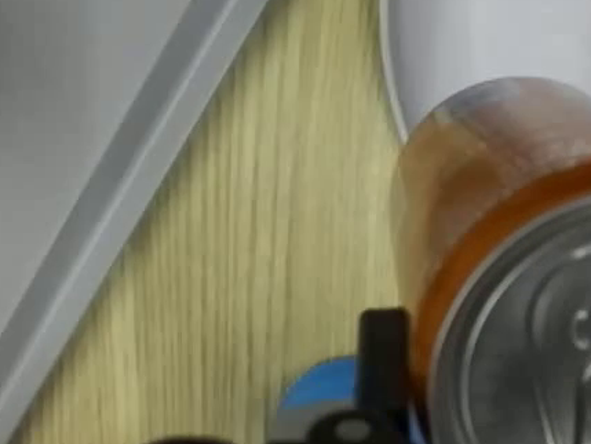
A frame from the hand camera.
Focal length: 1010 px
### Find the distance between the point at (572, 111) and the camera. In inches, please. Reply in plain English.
About 7 inches from the camera.

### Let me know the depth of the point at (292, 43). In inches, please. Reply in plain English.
About 13 inches.

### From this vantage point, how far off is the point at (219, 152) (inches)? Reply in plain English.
Looks like 13 inches.

